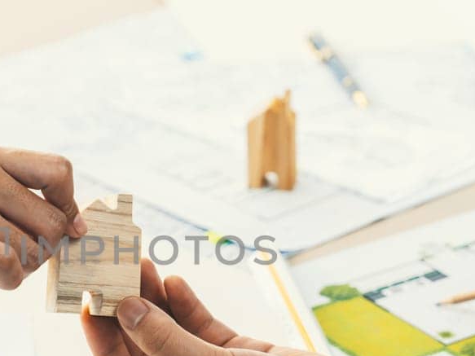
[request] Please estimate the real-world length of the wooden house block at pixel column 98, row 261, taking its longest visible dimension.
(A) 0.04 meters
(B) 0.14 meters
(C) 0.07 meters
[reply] C
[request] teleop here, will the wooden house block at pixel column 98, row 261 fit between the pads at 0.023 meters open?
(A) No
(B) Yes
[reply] A
